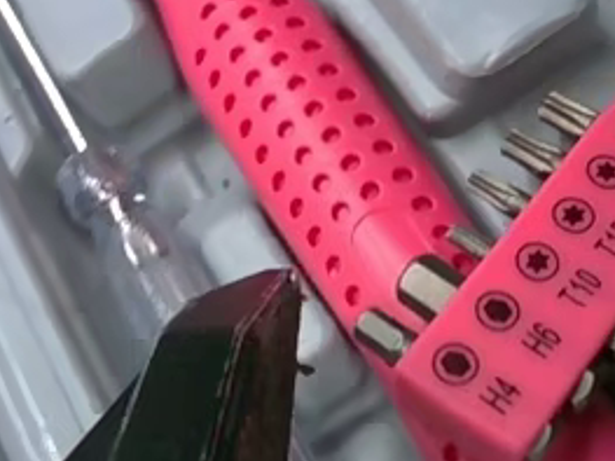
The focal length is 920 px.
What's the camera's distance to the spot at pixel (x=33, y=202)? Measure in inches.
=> 5.3 in
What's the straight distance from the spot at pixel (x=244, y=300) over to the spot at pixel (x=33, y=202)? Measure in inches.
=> 1.7 in
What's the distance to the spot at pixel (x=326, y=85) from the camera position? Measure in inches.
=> 4.8 in
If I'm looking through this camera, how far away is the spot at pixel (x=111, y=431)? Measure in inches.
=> 3.1 in
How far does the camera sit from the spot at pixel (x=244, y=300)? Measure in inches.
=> 4.2 in
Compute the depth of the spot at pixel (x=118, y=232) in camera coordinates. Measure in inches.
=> 5.3 in
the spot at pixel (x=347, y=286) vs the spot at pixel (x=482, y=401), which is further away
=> the spot at pixel (x=347, y=286)
